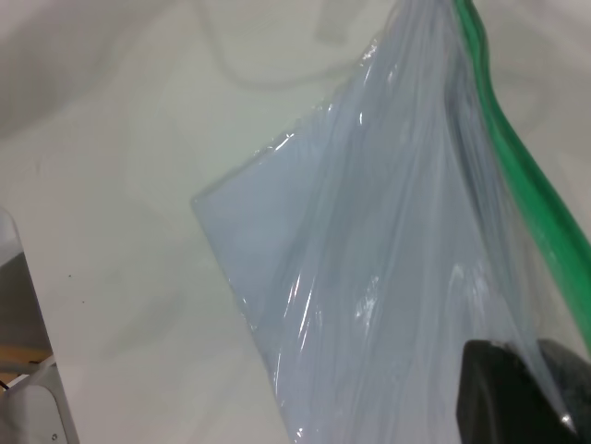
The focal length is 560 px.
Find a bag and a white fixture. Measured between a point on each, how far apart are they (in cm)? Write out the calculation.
Bag: pixel (369, 277), depth ≈ 33.8 cm
White fixture: pixel (28, 407), depth ≈ 72.5 cm
Gap in the image plane ≈ 43.2 cm
Depth gap = 72.5 - 33.8 = 38.7 cm
Distance = sqrt(gap in the image plane^2 + depth gap^2) = sqrt(43.2^2 + 38.7^2) = 58.0 cm
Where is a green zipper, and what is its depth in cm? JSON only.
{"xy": [526, 194], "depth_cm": 31.3}
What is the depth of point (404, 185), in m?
0.342
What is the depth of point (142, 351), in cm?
38.8
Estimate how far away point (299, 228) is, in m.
0.367
